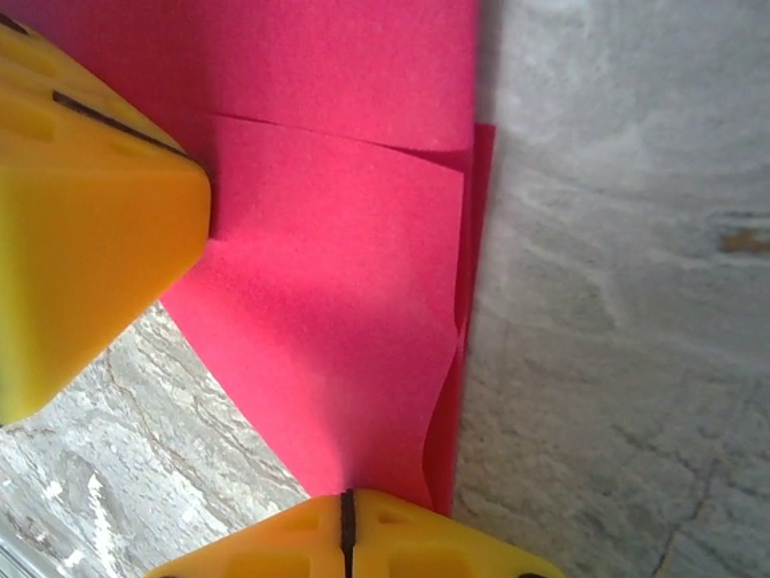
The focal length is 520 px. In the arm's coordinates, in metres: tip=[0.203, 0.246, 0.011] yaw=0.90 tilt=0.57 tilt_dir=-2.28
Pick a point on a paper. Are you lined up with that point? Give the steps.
Paper: at (322, 307)
Going straight down, the gripper lands at: (357, 510)
Gap right in the picture ≈ -0.004 m
Gap up in the picture ≈ 0.040 m
Picture right, in the arm's axes = (cos(yaw), sin(yaw)) = (cos(0.90), sin(0.90)) = (0.622, 0.783)
Picture up, in the arm's axes = (-sin(yaw), cos(yaw)) = (-0.783, 0.622)
Move = gap right · picture right + gap up · picture up = -0.004 · (0.622, 0.783) + 0.040 · (-0.783, 0.622) = (-0.034, 0.022) m
Target = tip + move = (0.203, 0.246) + (-0.034, 0.022) = (0.169, 0.268) m
Length of the move = √((-0.034)² + 0.022²) = 0.040 m
Lined up (within 0.02 m)? 0.040 ≥ 0.02, so no
